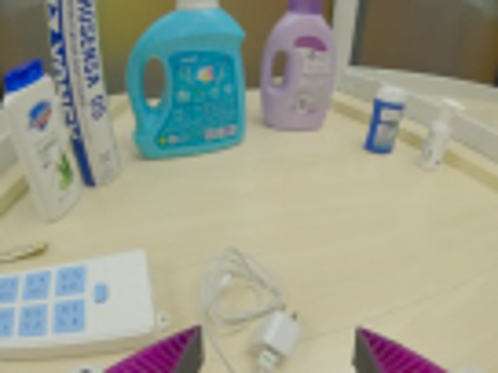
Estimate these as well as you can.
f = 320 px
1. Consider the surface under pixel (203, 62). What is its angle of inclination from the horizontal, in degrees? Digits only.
85
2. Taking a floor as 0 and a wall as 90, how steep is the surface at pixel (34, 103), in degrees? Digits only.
89
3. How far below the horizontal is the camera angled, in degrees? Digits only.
36
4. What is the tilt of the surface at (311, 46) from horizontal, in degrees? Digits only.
82
